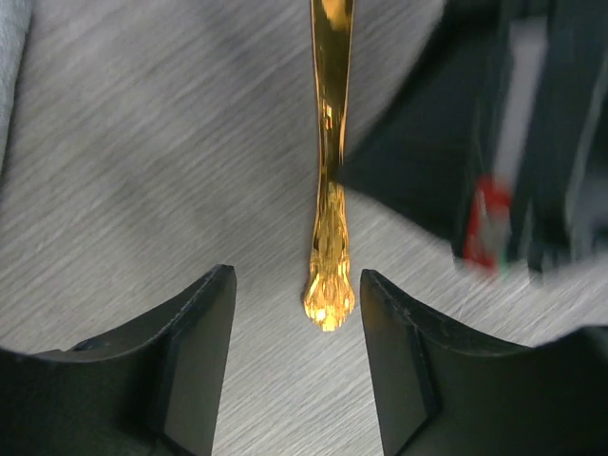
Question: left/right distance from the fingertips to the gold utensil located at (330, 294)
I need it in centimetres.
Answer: 1.6 centimetres to the right

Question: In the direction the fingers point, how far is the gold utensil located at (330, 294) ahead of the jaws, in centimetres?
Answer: 1.2 centimetres

